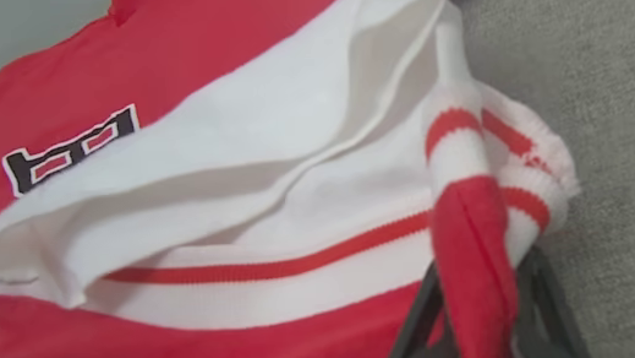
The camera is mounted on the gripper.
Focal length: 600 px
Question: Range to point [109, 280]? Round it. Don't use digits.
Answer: Fifteen centimetres.

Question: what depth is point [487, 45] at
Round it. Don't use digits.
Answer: Sixteen centimetres.

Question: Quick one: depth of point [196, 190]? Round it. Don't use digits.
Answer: Fourteen centimetres.

